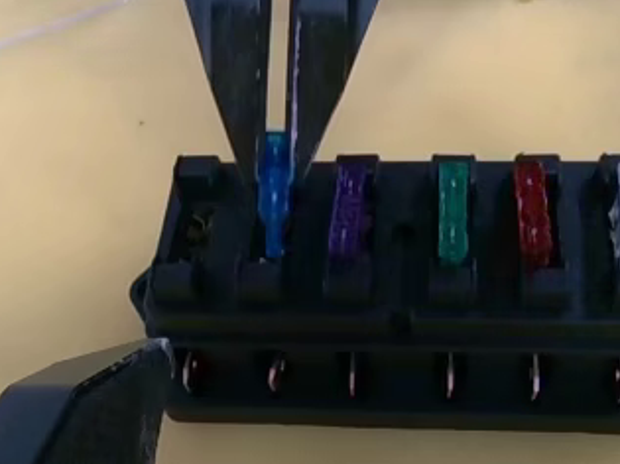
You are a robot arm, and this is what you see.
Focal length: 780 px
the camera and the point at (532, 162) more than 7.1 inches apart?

no

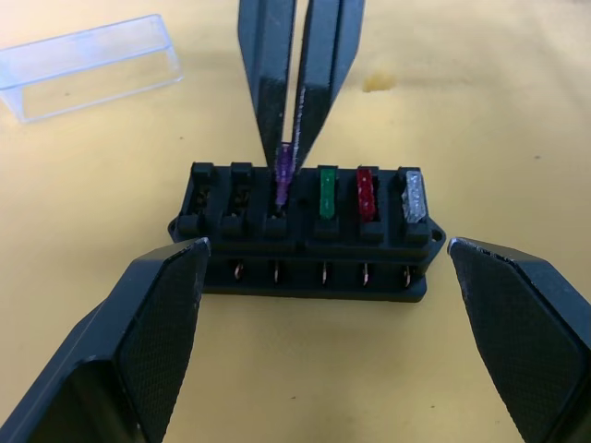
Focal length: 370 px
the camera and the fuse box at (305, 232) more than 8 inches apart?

no

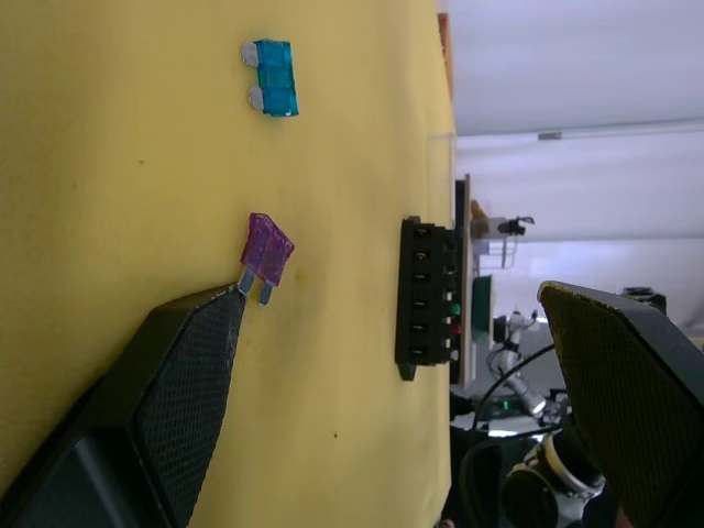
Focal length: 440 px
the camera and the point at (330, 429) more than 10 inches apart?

no

